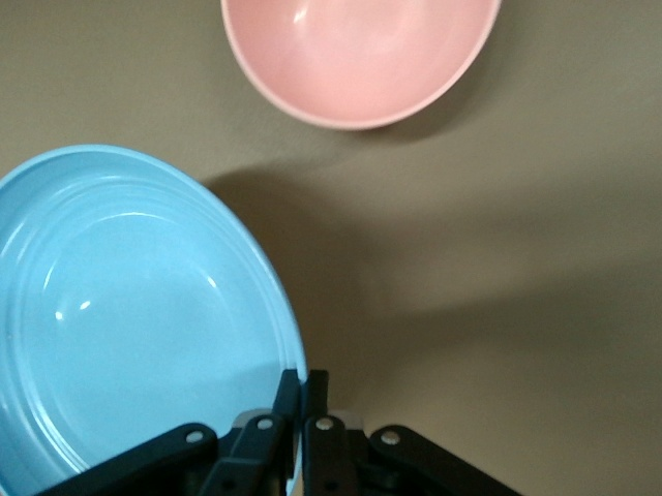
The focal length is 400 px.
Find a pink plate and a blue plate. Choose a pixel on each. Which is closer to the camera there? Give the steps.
Pink plate: at (343, 64), depth: about 23.6 cm
Blue plate: at (148, 322), depth: about 17.3 cm
Compare the depths: 17.3 < 23.6
Closer: blue plate
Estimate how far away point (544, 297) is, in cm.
25.2
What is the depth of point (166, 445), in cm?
10.6
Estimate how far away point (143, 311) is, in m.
0.173
